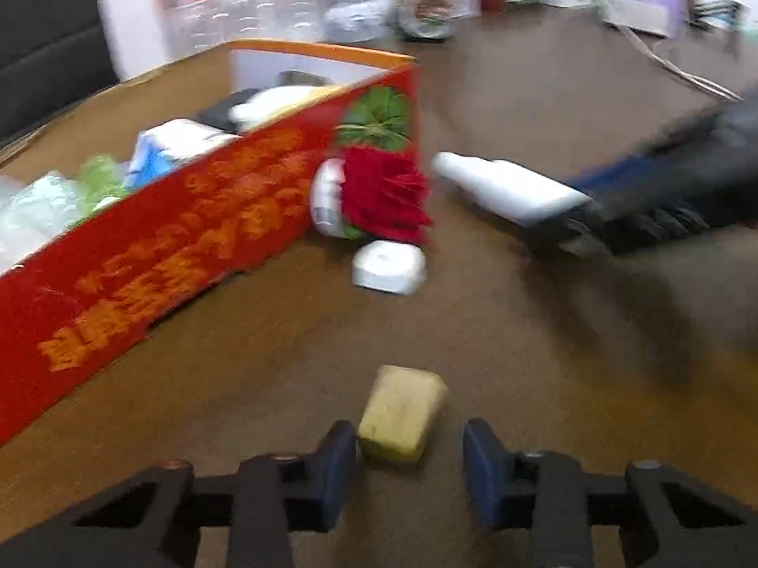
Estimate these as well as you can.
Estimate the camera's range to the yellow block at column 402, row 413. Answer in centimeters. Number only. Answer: 16
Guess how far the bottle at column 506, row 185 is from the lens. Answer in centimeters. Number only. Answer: 24
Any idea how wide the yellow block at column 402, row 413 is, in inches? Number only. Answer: 1
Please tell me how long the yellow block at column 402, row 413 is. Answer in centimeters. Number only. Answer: 3
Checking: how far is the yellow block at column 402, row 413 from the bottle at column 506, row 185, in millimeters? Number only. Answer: 134
